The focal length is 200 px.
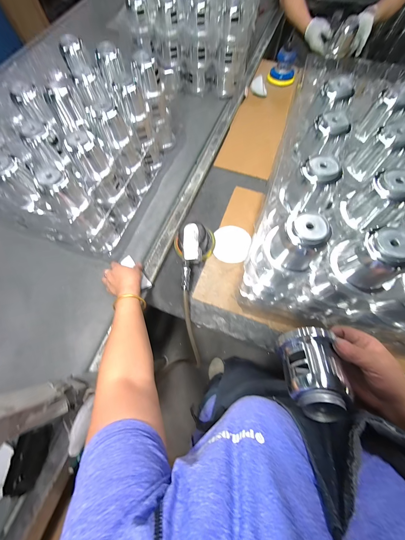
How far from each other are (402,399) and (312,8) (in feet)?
5.05

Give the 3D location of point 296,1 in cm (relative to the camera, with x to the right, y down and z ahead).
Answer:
(43.7, -124.8, 94.7)

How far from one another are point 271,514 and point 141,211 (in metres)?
0.65

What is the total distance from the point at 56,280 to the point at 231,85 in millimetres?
994

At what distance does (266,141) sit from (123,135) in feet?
1.55

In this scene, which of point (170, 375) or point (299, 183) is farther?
point (170, 375)

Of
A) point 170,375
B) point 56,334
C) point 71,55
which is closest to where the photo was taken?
point 56,334

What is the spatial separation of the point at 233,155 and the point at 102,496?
862 millimetres

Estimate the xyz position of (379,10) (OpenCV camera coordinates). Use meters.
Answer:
(0.782, -1.149, 0.903)

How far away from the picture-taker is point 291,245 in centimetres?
28.8

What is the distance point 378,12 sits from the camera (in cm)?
90.2

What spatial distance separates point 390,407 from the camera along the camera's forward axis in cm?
24.3

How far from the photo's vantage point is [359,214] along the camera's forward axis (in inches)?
13.58

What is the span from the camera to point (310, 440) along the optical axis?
0.21m

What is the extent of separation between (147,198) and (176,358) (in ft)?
3.06

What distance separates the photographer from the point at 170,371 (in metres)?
1.19

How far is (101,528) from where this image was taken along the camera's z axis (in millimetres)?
140

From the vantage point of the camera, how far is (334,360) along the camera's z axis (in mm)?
253

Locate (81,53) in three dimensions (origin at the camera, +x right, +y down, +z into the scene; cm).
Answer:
(-34.5, -61.5, 58.0)

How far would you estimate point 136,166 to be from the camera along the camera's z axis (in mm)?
597

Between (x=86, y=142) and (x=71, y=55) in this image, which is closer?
(x=86, y=142)

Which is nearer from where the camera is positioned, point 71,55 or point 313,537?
point 313,537

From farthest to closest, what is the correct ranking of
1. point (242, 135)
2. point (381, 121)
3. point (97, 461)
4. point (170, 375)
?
point (170, 375)
point (242, 135)
point (381, 121)
point (97, 461)
